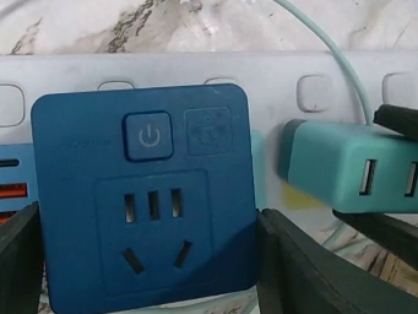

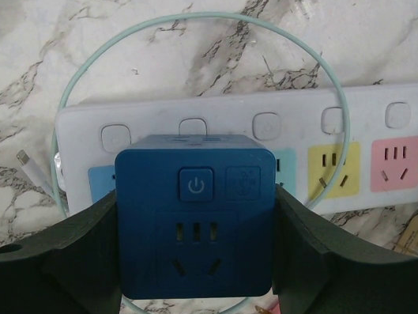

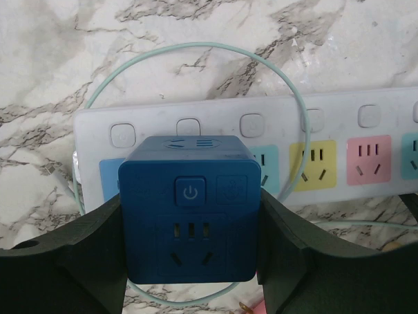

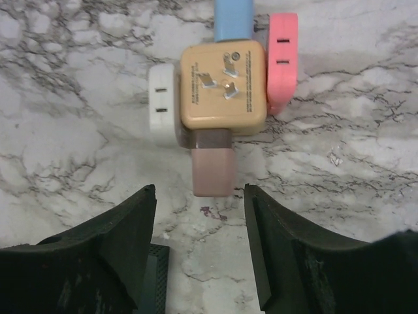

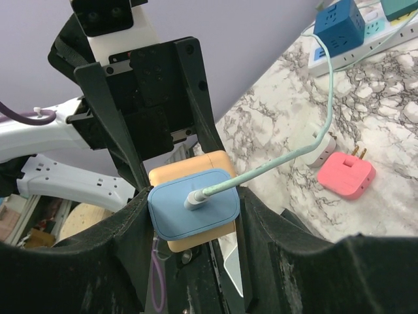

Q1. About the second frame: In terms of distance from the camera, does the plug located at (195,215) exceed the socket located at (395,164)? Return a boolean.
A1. false

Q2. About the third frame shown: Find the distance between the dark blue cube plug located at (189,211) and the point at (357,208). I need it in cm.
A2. approx 18.3 centimetres

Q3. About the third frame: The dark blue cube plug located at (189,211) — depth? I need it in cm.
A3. 11.4 centimetres from the camera.

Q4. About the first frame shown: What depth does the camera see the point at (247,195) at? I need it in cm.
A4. It's about 13.5 centimetres away.

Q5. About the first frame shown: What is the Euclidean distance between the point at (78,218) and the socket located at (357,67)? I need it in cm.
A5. Approximately 14.8 centimetres.

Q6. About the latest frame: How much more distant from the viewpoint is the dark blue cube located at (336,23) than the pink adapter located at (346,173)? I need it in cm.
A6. 5.4 centimetres, approximately.

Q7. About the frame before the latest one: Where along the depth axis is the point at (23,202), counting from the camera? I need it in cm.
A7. Depth: 27.7 centimetres.

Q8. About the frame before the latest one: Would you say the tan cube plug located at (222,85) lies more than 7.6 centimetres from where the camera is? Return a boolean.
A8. true

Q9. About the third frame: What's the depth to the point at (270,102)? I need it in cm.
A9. The depth is 19.0 centimetres.

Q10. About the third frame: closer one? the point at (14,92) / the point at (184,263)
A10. It's the point at (184,263).

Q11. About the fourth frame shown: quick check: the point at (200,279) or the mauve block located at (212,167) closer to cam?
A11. That's the mauve block located at (212,167).

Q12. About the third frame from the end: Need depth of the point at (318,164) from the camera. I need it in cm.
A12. Its depth is about 19.3 centimetres.

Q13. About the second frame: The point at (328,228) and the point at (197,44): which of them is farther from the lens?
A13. The point at (197,44).

